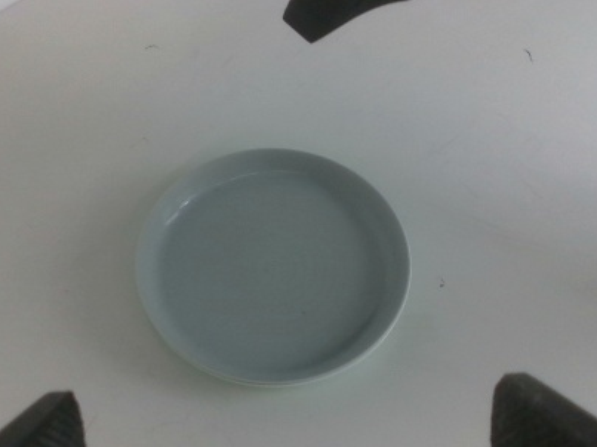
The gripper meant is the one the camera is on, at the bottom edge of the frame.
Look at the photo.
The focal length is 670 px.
The straight-line distance between the gripper tips and the bowl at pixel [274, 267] is 0.368 m.
